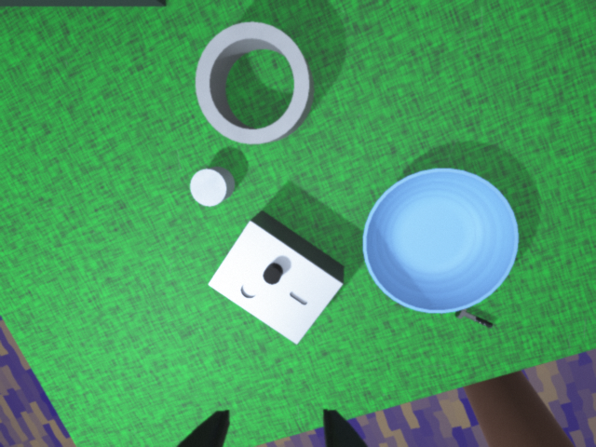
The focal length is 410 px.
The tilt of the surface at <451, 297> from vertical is 36°.
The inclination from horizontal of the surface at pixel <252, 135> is 0°.
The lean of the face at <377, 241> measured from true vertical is 43°.
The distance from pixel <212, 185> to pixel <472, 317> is 29 cm.
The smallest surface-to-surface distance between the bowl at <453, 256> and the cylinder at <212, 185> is 14 cm.
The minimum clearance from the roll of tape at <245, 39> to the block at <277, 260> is 7 cm.
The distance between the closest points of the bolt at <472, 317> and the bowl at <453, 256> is 2 cm.
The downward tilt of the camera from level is 75°.
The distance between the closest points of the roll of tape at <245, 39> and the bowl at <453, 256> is 10 cm.
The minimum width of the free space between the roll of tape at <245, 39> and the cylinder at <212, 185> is 4 cm.
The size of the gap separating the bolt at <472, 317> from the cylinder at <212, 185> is 26 cm.
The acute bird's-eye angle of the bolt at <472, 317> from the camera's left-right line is 24°.
